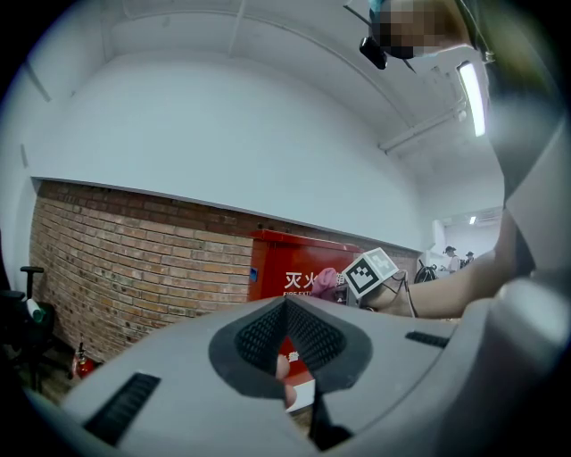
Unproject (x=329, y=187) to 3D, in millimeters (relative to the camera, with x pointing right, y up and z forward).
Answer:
(340, 321, 1001)

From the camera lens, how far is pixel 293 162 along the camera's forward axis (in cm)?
88.5

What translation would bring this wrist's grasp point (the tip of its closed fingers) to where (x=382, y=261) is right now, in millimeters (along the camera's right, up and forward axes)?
(184, -12, 123)

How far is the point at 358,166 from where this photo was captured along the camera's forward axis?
1.21m

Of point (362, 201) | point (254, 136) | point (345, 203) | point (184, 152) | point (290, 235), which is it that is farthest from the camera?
point (362, 201)

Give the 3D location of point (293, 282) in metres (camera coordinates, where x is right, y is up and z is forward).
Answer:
(0.019, -0.143, 0.347)

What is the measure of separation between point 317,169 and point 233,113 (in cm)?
72.8

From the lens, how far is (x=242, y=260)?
0.79 metres

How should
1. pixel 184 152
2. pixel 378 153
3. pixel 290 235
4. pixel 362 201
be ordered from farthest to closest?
pixel 378 153, pixel 362 201, pixel 184 152, pixel 290 235

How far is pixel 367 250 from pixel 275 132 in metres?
1.39

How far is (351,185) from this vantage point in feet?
3.67

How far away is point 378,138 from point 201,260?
102.76 inches

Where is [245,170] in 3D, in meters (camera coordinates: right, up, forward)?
(-0.237, 0.349, 0.744)

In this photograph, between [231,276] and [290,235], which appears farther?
[231,276]

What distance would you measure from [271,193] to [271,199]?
40mm

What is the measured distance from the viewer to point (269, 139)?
827 millimetres

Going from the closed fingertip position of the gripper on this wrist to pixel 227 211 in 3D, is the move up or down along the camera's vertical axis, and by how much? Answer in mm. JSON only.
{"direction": "up", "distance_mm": 163}

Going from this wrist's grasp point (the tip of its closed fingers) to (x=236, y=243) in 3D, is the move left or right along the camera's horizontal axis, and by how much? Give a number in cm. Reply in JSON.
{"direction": "left", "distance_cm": 30.5}

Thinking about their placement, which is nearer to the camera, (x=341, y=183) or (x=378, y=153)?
(x=341, y=183)

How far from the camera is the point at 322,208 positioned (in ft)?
3.11

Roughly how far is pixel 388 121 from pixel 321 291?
8.289ft

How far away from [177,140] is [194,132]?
0.355ft

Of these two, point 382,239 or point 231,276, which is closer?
point 231,276

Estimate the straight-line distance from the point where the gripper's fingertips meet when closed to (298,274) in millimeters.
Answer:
257

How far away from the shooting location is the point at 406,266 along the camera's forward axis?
1715 millimetres

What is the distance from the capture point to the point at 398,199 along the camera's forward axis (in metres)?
1.55

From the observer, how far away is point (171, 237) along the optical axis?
635 millimetres
